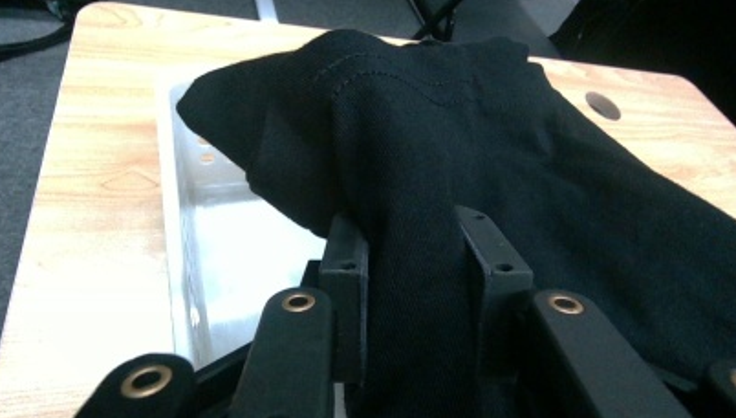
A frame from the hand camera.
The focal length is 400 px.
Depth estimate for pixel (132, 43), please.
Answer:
Approx. 0.316 metres.
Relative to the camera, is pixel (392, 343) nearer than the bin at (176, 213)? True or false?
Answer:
True.
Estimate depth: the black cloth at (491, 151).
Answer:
Approx. 0.158 metres.
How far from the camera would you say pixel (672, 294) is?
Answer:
Approx. 0.108 metres.
